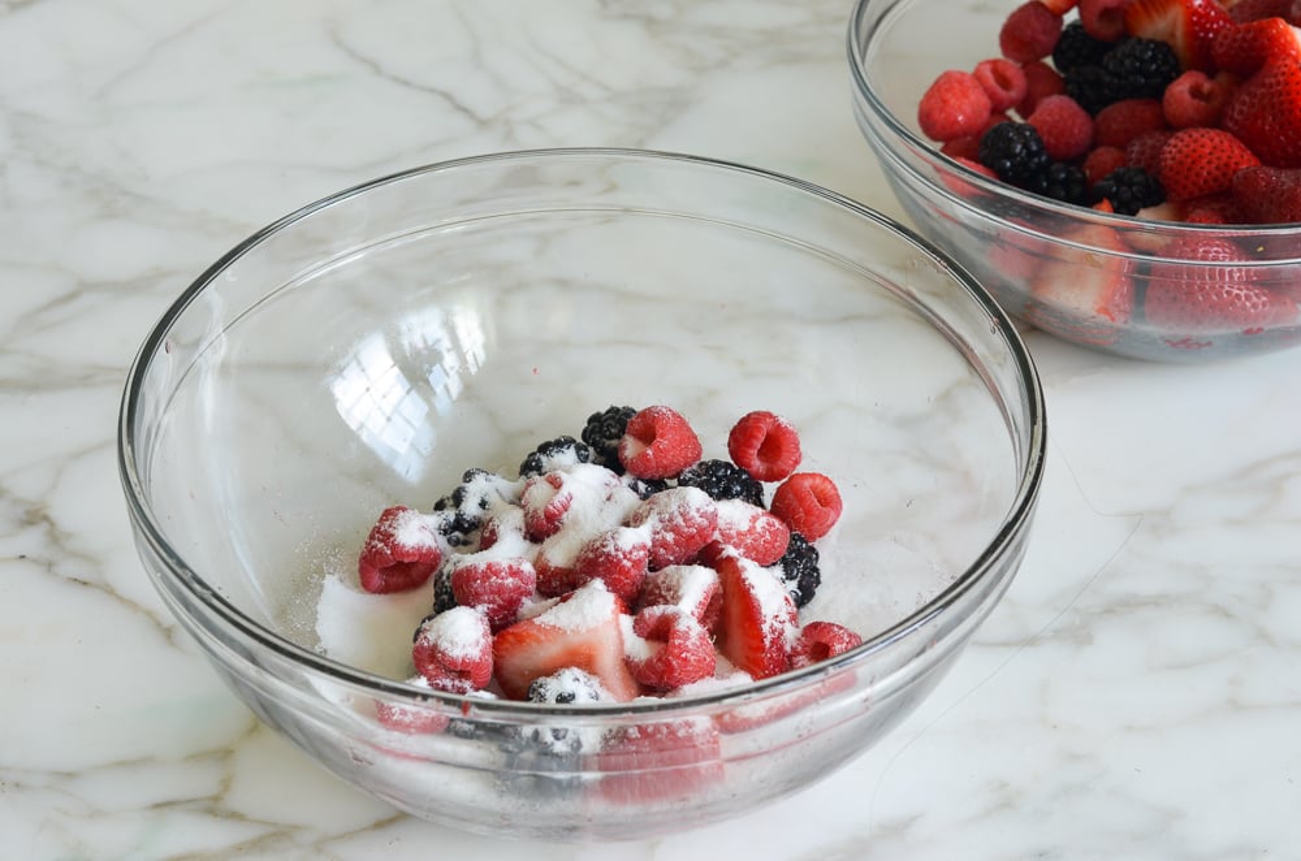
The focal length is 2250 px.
[INFO] sensor-to-point at (968, 342) distance: 65 cm.
[INFO] the point at (629, 463) observed depth: 66 cm.
[INFO] the strawberry near (566, 644) observed depth: 58 cm.
